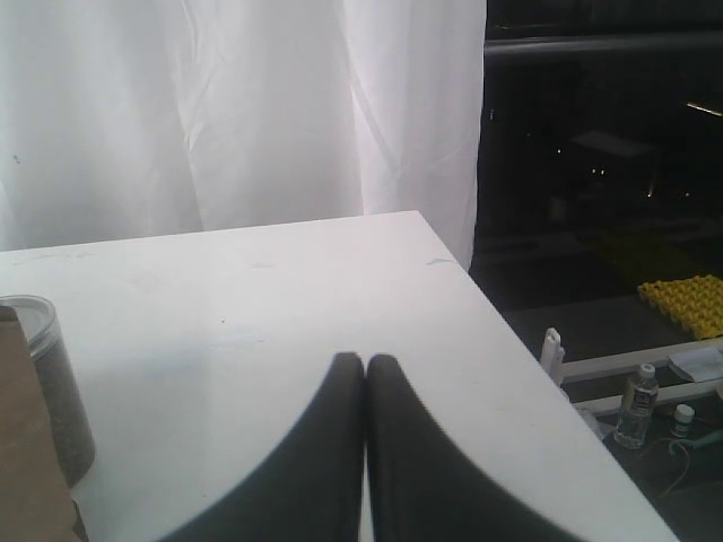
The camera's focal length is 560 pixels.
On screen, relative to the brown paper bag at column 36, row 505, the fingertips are higher.
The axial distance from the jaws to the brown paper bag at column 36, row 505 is 11 cm.
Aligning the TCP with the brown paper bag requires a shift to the left.
